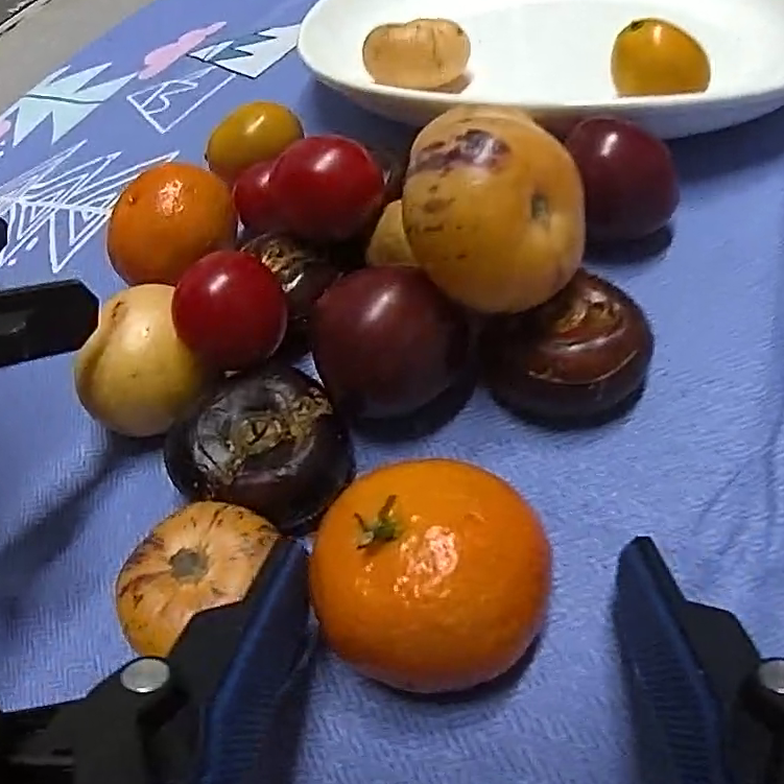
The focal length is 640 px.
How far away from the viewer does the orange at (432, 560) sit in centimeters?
Approximately 10.4 cm.
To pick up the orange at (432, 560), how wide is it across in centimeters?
Approximately 4.4 cm.
